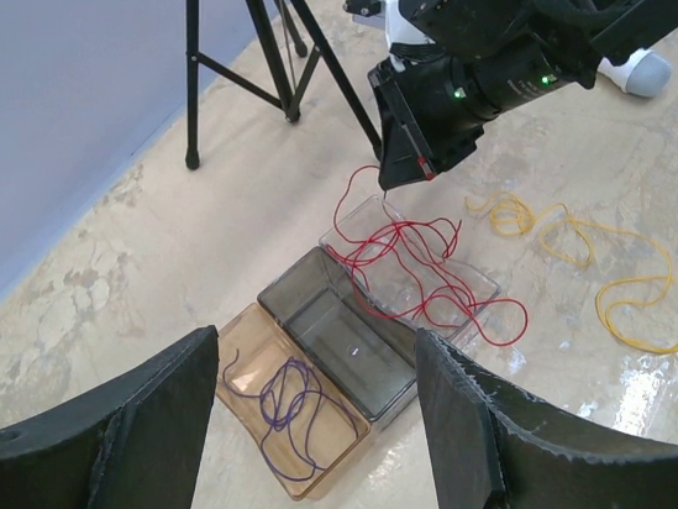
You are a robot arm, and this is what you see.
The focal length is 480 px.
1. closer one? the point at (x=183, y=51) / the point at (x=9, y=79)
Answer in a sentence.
The nearer to the camera, of the point at (x=183, y=51) and the point at (x=9, y=79), is the point at (x=9, y=79).
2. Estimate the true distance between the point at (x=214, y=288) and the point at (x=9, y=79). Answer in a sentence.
The actual distance between the point at (x=214, y=288) and the point at (x=9, y=79) is close to 33.5 centimeters.
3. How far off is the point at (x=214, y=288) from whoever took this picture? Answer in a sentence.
The distance between the lens and the point at (x=214, y=288) is 54.5 centimeters.
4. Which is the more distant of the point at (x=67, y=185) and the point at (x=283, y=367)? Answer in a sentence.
Comparing the point at (x=283, y=367) and the point at (x=67, y=185), the more distant object is the point at (x=67, y=185).
